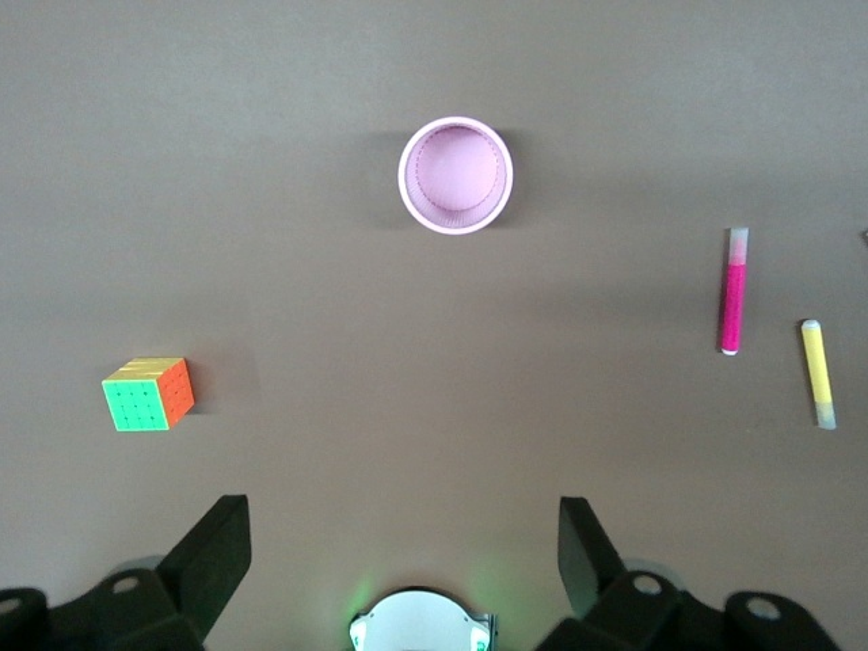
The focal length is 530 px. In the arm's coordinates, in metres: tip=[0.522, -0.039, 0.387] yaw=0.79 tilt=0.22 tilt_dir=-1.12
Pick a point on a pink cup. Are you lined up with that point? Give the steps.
Pink cup: pixel (456, 163)
Going straight down, the gripper lands at: (454, 281)
Error right in the picture ≈ 0.003 m
Error up in the picture ≈ 0.115 m
Picture right, in the arm's axes = (cos(yaw), sin(yaw)) = (cos(0.79), sin(0.79)) = (0.704, 0.710)
Picture up, in the arm's axes = (-sin(yaw), cos(yaw)) = (-0.710, 0.704)
Move = error right × picture right + error up × picture up = 0.003 × (0.704, 0.710) + 0.115 × (-0.710, 0.704) = (-0.080, 0.083) m
Target = tip + move = (0.522, -0.039) + (-0.080, 0.083) = (0.442, 0.044) m
Distance to move = √((-0.080)² + 0.083²) = 0.115 m
Lined up (within 0.02 m)? 0.115 ≥ 0.02, so no
